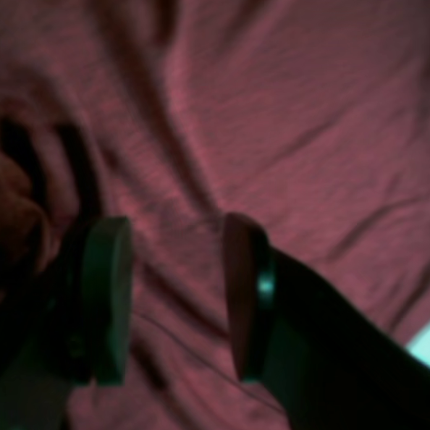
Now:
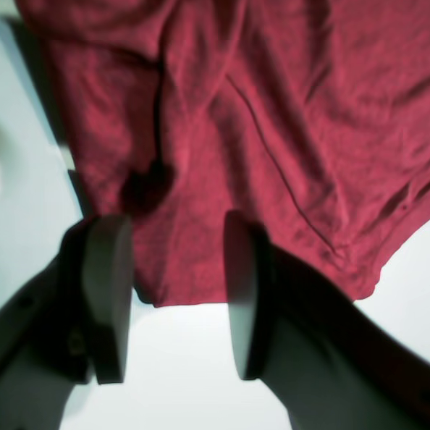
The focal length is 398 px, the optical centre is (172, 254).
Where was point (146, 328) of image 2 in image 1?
out of view
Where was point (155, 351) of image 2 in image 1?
out of view
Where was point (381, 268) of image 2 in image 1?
hidden
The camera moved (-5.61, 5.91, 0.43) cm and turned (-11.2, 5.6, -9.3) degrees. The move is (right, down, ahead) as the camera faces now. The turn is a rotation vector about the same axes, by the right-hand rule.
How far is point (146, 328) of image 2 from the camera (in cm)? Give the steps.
Match in image 1: out of view, so can't triangulate
Depth ≈ 19.8 cm
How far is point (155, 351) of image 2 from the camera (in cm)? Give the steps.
Match in image 1: out of view, so can't triangulate
Depth ≈ 20.9 cm
